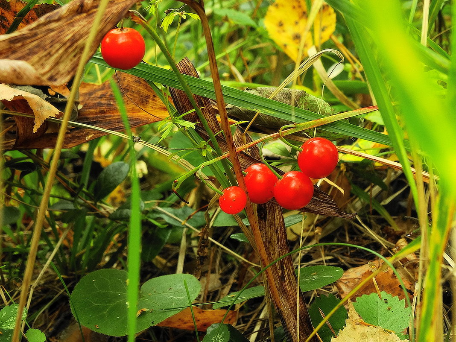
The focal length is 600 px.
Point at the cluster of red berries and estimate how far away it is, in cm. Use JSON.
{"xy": [288, 184], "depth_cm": 11.6}
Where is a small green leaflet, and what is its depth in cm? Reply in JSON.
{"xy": [384, 312], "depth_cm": 13.4}
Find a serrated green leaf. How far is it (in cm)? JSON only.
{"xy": [114, 303], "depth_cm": 14.8}
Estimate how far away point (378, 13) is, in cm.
8.5
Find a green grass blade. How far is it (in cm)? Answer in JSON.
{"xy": [250, 101], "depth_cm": 13.3}
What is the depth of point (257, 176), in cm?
11.9
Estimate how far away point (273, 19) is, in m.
0.212
